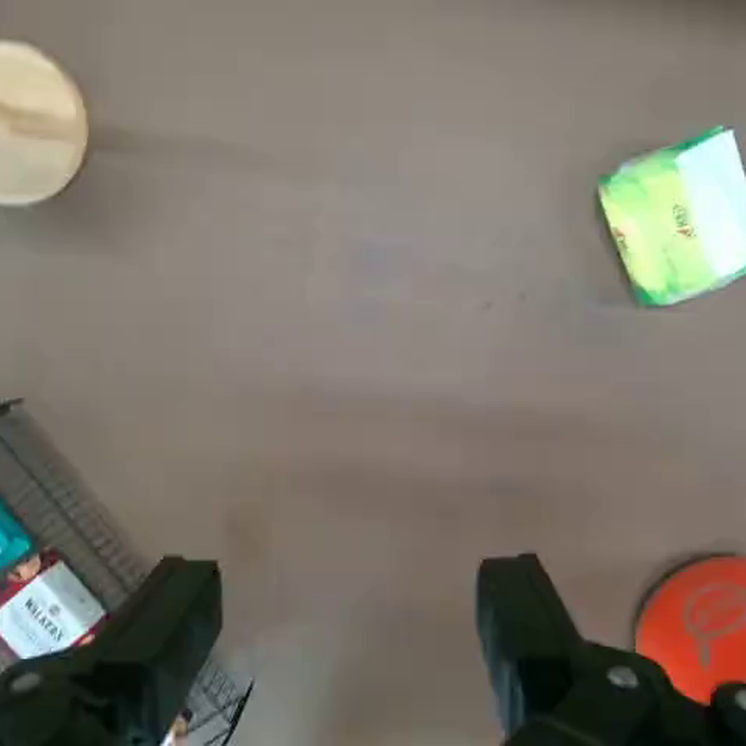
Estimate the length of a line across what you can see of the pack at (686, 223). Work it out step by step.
Physical size ≈ 12.9 cm
Edges: (659, 150), (711, 290)
Size in pixels = √((711 − 659)² + (290 − 150)²) = 149 px
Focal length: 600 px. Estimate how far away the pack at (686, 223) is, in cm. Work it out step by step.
Depth = focal length × physical size / size in pixels = 600 × 12.9 / 149 = 51.9 cm
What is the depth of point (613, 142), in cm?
56.8
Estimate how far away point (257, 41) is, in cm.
56.9
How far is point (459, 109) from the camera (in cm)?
56.9
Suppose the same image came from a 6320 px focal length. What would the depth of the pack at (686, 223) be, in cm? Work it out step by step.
Depth = focal length × physical size / size in pixels = 6320 × 12.9 / 149 = 547.2 cm
